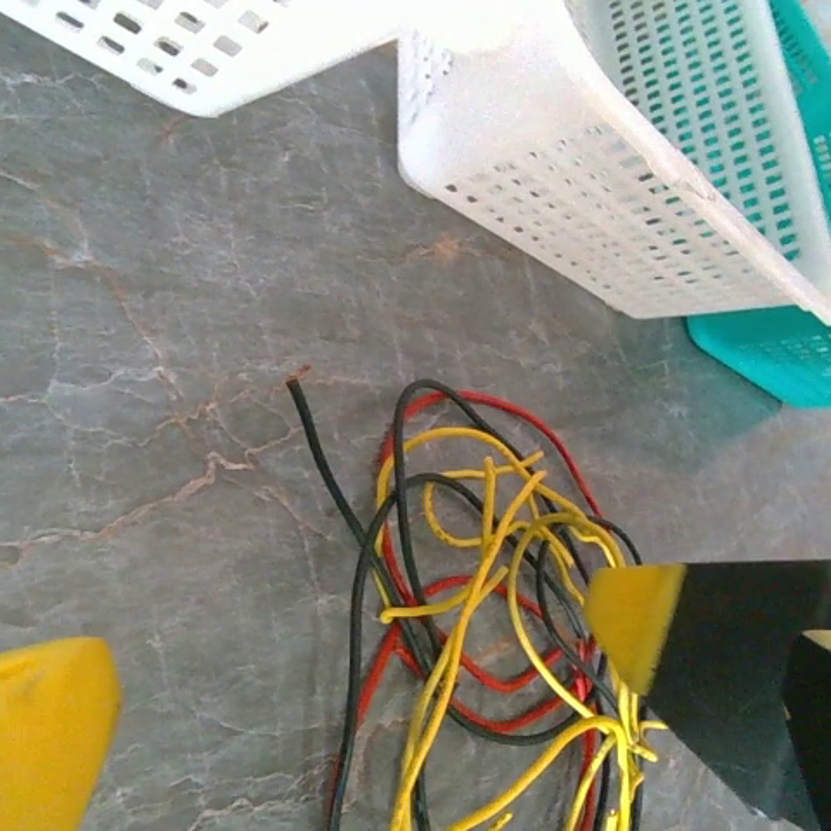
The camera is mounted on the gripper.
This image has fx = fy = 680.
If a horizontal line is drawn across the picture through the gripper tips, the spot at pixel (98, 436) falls above it.
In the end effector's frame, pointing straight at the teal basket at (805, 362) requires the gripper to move down.
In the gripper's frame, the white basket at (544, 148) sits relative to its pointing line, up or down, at 5.3 cm up.
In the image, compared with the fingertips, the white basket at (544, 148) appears higher.
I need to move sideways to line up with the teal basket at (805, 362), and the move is 24.0 cm to the right.
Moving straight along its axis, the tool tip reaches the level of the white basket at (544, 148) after 18.8 cm.
